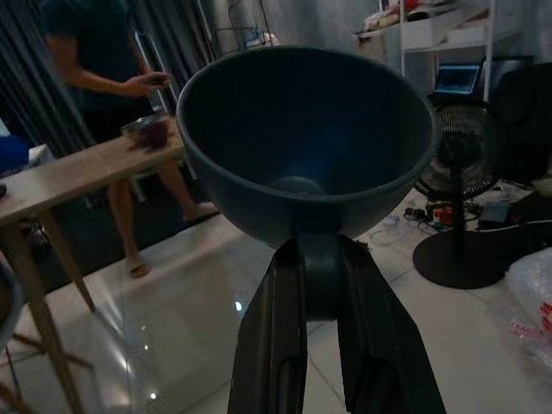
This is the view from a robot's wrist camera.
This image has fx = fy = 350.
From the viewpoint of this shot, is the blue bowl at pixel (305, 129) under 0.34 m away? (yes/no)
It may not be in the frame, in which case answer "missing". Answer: Yes
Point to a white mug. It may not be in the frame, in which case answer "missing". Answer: missing
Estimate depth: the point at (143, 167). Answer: 0.966 m
